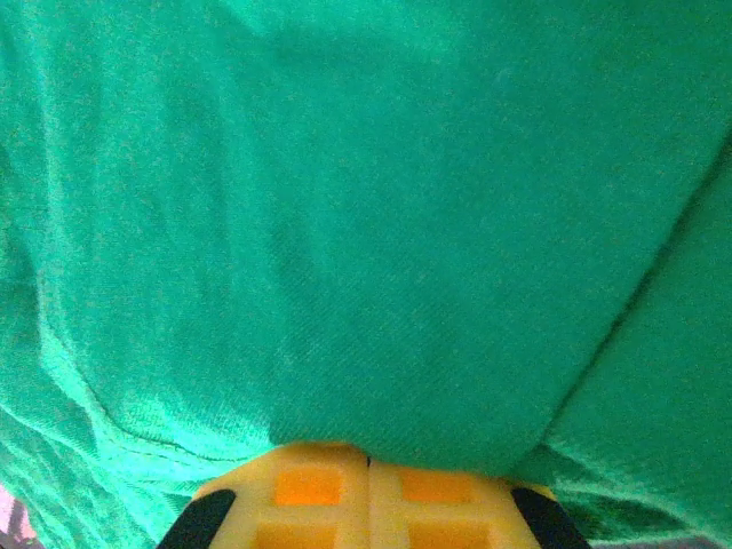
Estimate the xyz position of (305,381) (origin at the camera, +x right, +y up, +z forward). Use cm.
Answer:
(-1.0, -1.7, 6.7)

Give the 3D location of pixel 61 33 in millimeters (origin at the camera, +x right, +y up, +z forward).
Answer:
(-64, 49, 92)

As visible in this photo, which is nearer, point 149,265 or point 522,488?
point 522,488

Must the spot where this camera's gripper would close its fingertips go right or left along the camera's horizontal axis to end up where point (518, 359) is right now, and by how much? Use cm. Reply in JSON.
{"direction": "right", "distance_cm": 1.9}

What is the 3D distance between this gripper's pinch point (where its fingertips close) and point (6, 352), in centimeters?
11.1

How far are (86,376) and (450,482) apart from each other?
0.08 m

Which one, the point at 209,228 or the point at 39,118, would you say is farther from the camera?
the point at 39,118

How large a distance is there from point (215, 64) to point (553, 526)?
8.6cm

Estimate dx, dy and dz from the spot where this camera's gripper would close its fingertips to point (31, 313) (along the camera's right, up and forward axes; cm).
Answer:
(-9.9, 2.3, 3.5)

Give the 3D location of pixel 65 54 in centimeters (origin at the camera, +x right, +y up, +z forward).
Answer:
(-6.4, 4.6, 9.3)

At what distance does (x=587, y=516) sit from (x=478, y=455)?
0.096 ft

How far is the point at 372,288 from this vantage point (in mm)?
65

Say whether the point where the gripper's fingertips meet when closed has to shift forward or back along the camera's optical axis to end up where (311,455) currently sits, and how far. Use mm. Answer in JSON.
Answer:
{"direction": "back", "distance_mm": 22}

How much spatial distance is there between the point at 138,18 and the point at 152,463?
9.0 cm

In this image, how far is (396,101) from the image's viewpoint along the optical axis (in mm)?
63

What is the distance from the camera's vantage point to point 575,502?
0.235ft

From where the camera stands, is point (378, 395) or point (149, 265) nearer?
point (378, 395)

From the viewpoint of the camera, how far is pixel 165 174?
8.2 centimetres

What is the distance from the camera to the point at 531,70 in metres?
0.06

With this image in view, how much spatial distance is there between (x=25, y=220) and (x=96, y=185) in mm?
51

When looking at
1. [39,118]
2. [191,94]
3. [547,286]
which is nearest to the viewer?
[547,286]

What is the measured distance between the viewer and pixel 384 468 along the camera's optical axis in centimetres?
6.8

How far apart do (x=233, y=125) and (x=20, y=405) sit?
11.2cm

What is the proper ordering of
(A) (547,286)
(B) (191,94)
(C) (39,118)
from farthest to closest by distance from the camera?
(C) (39,118) > (B) (191,94) > (A) (547,286)

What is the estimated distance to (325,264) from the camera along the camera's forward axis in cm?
6.8

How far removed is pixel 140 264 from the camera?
3.41 inches

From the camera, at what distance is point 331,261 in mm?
68
